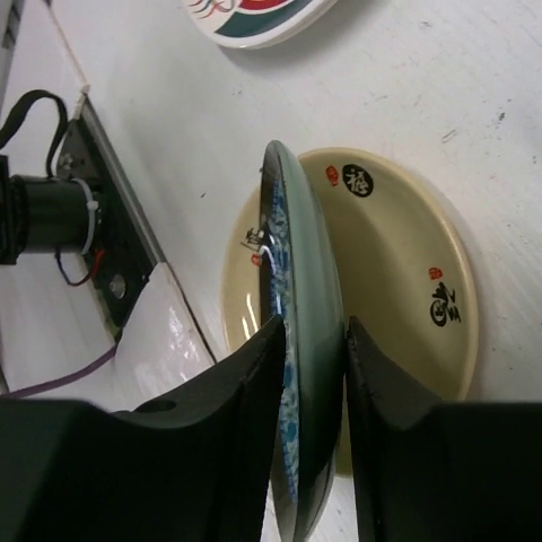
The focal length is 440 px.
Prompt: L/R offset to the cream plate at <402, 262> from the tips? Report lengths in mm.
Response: 36mm to the right.

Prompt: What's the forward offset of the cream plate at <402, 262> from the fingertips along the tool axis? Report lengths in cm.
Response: About 4.6cm.

